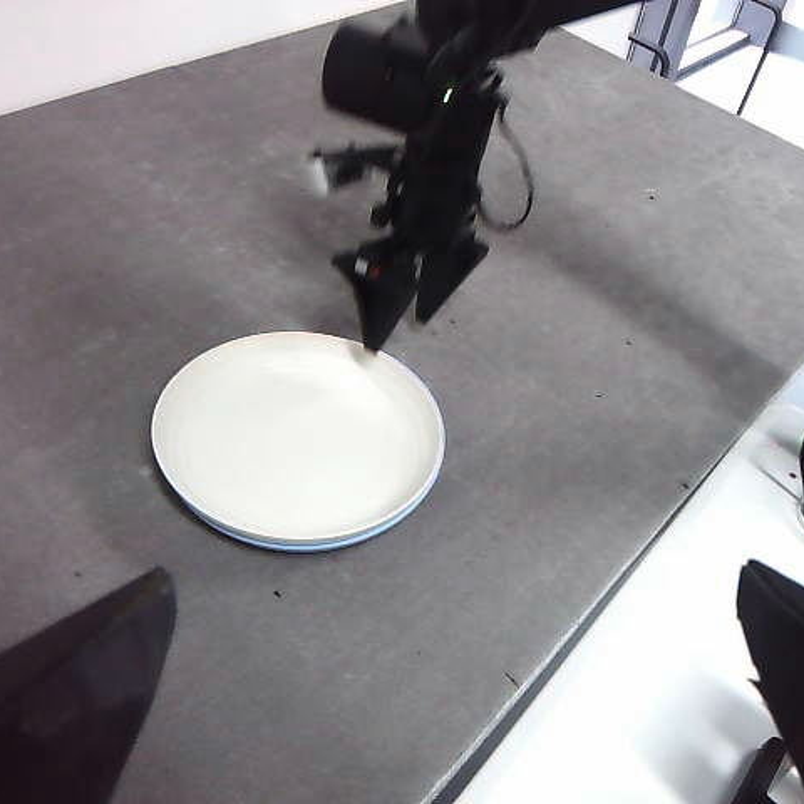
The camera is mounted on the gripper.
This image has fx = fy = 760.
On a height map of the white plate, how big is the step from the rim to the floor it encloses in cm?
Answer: 2
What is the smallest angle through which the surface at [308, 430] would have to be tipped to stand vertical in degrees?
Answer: 85
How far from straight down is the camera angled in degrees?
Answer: 42
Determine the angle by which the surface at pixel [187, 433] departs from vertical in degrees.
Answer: 66
